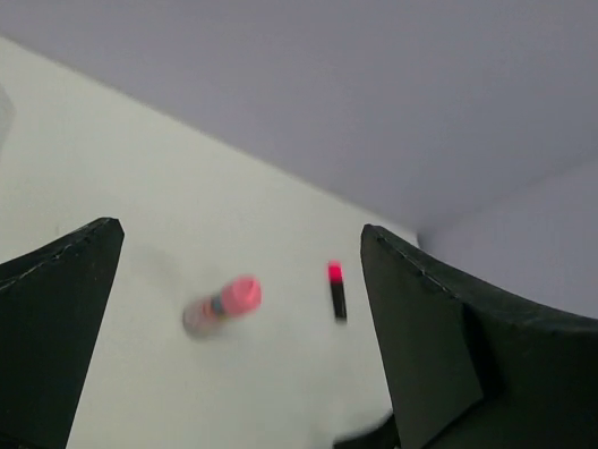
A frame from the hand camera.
The distance separating the tan tube at (222,304) from the fingertips is 16 inches.
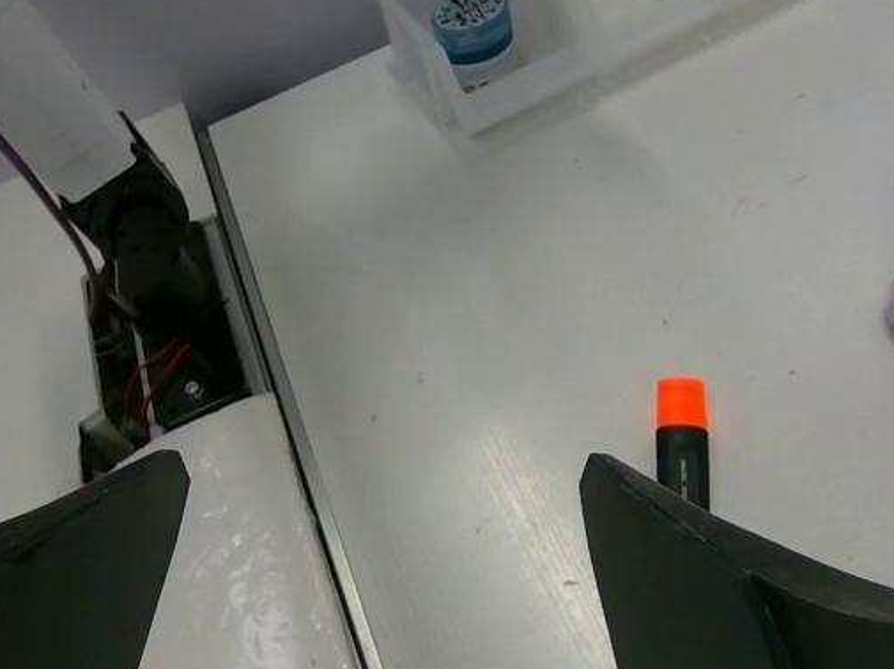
The distance separating the marker at (684,439) from the fingertips is 11 inches.
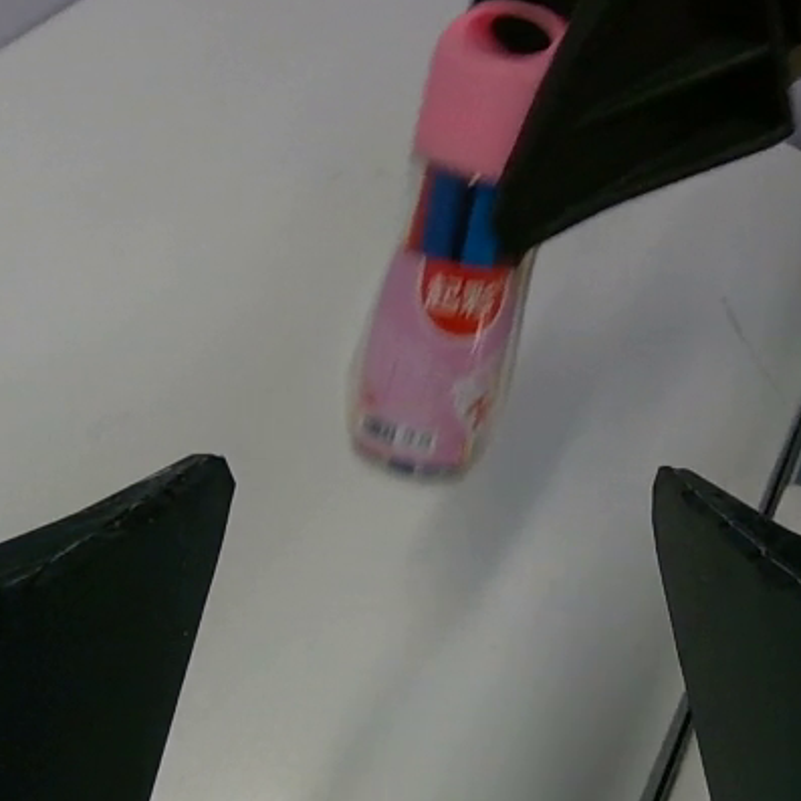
The distance separating the tube at (444,335) from the fingertips is 3 inches.
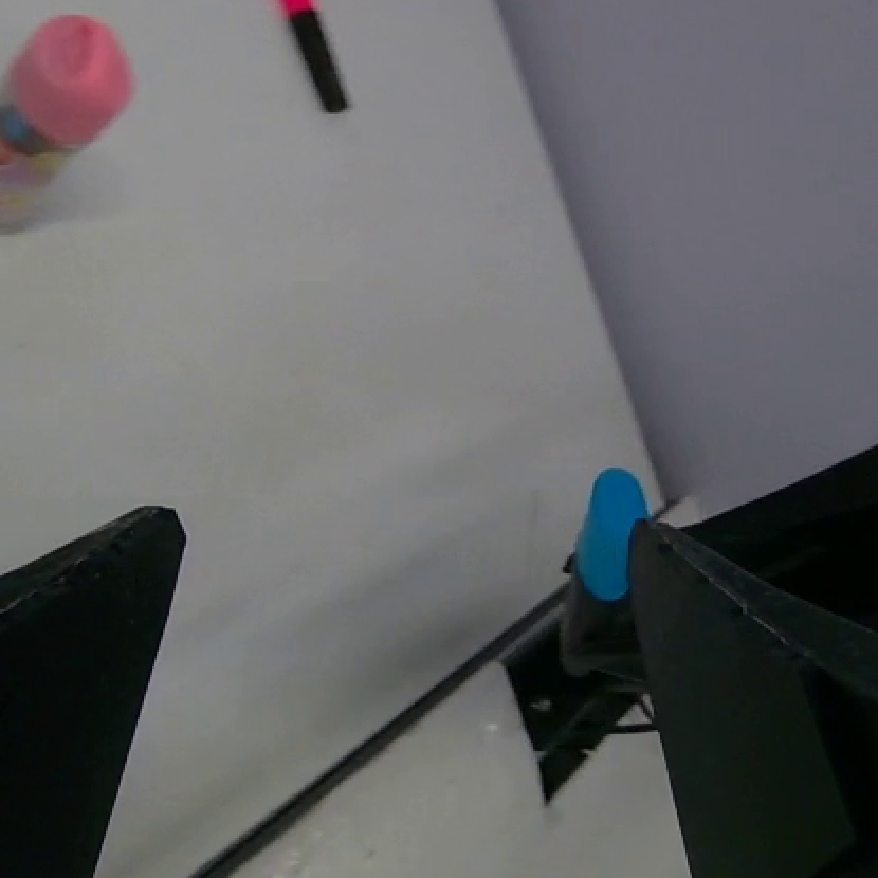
The distance separating the pink-capped tan tube from the fingertips is 11 inches.
